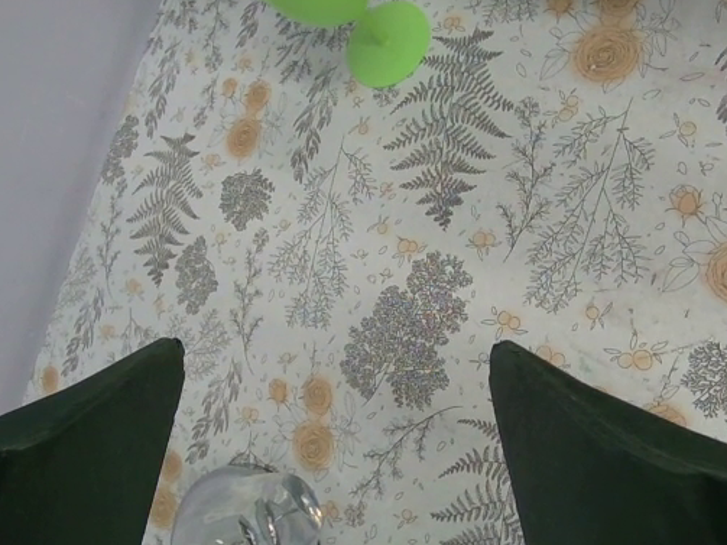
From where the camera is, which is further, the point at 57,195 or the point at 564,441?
the point at 57,195

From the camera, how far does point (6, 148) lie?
539 millimetres

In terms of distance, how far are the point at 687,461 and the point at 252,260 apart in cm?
46.1

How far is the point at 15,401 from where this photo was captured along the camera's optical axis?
640mm

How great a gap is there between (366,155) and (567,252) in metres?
0.18

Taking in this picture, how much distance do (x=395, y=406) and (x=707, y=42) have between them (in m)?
0.33

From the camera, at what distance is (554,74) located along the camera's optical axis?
410 millimetres

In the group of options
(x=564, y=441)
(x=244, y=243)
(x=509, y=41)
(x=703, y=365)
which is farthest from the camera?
(x=244, y=243)

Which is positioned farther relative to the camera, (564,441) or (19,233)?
(19,233)

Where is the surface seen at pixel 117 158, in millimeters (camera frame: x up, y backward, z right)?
(125, -609, -270)

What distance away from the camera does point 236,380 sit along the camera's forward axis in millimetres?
501

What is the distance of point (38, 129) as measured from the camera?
55.9 centimetres

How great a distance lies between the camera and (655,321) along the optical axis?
1.186 ft

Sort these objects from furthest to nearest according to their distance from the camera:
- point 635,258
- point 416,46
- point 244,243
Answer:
point 244,243, point 416,46, point 635,258

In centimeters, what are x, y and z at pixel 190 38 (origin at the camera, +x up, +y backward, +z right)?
(24.4, -58.2, -18.1)

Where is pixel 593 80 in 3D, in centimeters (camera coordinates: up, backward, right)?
(13.4, -39.7, 16.1)

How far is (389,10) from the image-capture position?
18.76 inches

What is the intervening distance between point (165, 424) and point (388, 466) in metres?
0.32

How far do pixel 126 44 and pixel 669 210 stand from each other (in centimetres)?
56.0

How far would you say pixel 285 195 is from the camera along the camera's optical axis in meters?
0.50

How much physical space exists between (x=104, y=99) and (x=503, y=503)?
563mm

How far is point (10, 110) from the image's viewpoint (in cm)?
53.1
